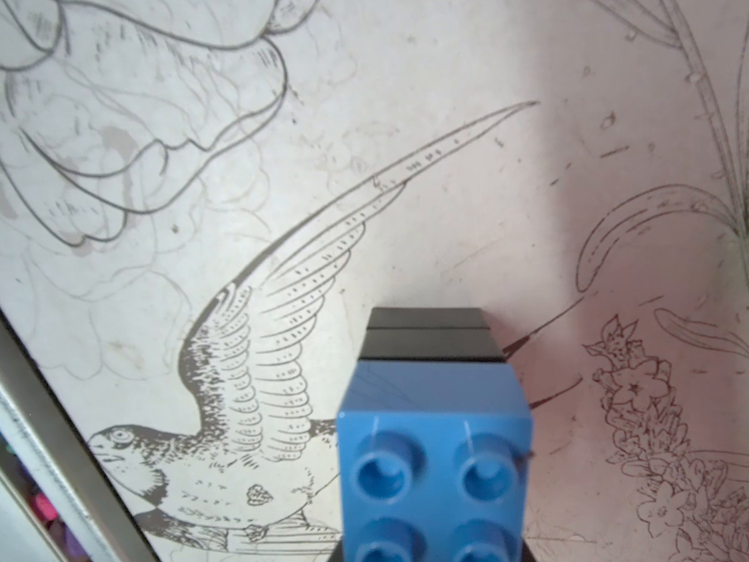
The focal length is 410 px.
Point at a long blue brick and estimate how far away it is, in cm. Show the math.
Pixel: (435, 474)
Edge pixels: (343, 529), (521, 529)
Apparent size = 521 - 343 = 178 px
Actual size ≈ 3.0 cm
Depth = focal length * actual size / apparent size = 410 * 3.0 / 178 = 6.9 cm
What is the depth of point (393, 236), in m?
0.114
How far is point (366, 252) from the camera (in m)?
0.115
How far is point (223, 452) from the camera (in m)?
0.132
